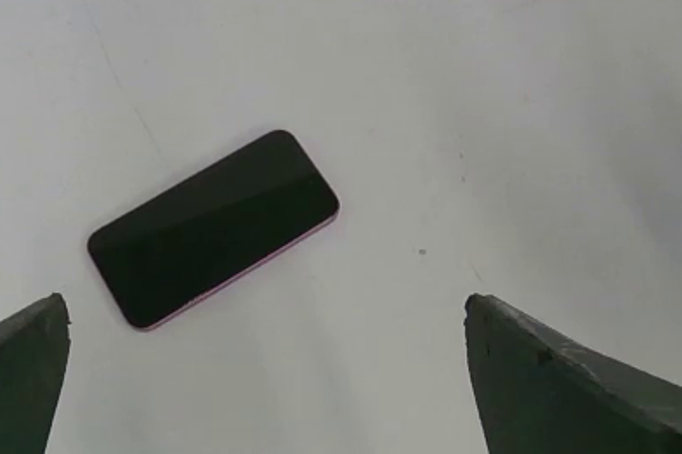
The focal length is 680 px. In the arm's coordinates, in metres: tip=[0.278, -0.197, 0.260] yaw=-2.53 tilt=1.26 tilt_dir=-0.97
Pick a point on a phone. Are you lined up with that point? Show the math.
Phone: at (176, 250)
Where the gripper would land, going straight down: (262, 423)
Offset right in the image ≈ -0.052 m
Offset up in the image ≈ 0.101 m
Image right, in the arm's axes = (cos(yaw), sin(yaw)) = (cos(-2.53), sin(-2.53)) = (-0.819, -0.574)
Image up, in the arm's axes = (-sin(yaw), cos(yaw)) = (0.574, -0.819)
Move = offset right · image right + offset up · image up = -0.052 · (-0.819, -0.574) + 0.101 · (0.574, -0.819) = (0.101, -0.053) m
Target = tip + move = (0.278, -0.197) + (0.101, -0.053) = (0.379, -0.250) m
Distance to move = √(0.101² + (-0.053)²) = 0.114 m
Lined up (within 0.02 m)? 0.114 ≥ 0.02, so no
